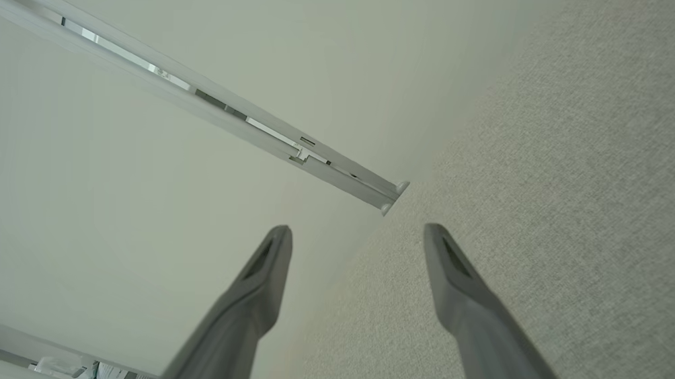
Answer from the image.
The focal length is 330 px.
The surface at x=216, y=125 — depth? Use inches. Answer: That's 30 in.
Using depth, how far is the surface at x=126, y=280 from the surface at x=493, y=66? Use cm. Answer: approx 110 cm
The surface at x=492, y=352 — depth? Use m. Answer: Its depth is about 0.06 m.
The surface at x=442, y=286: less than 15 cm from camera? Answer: Yep.
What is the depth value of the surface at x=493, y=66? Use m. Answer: Roughly 0.68 m from the viewpoint.
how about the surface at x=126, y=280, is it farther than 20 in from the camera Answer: Yep.
